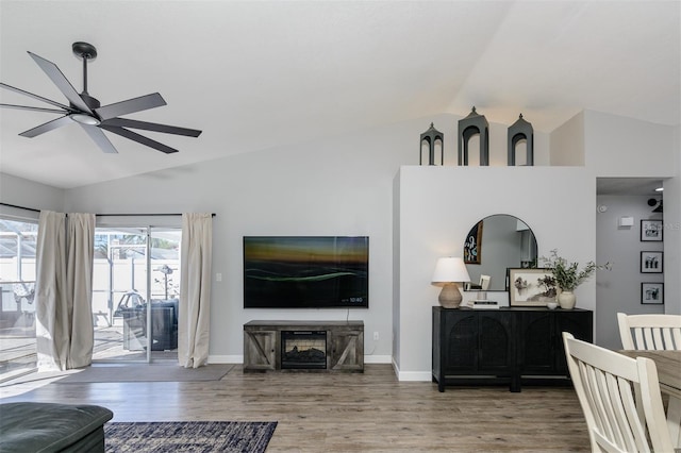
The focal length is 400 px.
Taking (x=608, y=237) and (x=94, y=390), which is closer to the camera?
(x=94, y=390)

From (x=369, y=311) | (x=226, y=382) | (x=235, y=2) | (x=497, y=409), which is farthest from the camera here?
(x=369, y=311)

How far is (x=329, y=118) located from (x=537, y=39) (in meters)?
2.33

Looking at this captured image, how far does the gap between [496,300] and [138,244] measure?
15.3 feet

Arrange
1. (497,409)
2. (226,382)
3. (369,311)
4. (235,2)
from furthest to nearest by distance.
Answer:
(369,311) → (226,382) → (497,409) → (235,2)

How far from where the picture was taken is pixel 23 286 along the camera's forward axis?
15.8 feet

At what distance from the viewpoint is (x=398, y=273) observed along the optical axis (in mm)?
4832

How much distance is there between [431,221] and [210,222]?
286 cm

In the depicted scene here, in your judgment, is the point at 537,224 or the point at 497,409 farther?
the point at 537,224

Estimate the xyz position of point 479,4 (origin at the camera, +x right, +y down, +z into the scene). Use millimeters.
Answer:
(1062, -1697, 3051)

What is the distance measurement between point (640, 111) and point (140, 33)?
5.06 m

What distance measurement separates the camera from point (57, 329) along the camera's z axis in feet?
16.6

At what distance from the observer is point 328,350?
4.93 m

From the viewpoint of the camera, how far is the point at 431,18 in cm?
311

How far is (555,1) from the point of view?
3051 mm

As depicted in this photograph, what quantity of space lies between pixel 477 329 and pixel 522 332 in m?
0.48

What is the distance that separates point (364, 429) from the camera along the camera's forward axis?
326 cm

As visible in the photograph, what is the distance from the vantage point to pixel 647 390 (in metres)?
1.40

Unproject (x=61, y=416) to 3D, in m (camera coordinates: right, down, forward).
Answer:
(-1.48, 1.01, 2.12)

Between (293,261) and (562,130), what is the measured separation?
3.92 meters

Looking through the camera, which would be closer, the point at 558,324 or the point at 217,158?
the point at 558,324

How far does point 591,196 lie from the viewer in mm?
4617

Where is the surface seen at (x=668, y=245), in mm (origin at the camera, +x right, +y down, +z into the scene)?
(3852, 218, 4680)
